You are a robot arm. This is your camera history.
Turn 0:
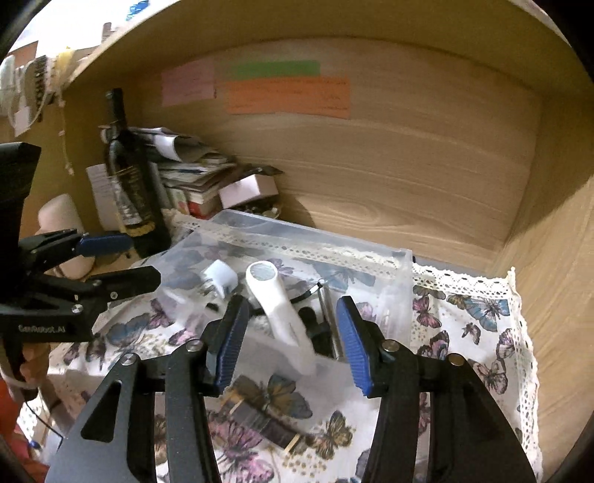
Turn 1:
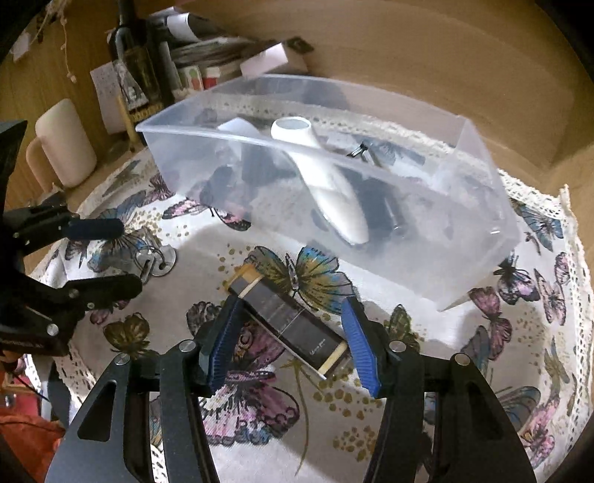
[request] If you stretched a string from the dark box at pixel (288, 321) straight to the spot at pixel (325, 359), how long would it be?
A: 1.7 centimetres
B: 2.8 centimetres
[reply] B: 2.8 centimetres
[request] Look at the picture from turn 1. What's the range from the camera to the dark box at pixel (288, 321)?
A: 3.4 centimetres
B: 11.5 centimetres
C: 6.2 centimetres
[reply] B: 11.5 centimetres
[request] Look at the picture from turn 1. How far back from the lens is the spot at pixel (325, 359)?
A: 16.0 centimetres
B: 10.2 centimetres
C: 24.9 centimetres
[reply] B: 10.2 centimetres
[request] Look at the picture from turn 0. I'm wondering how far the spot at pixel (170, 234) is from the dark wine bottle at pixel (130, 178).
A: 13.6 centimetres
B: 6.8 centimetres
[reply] A: 13.6 centimetres
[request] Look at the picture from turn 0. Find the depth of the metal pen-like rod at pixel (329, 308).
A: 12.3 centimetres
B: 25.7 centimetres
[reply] B: 25.7 centimetres
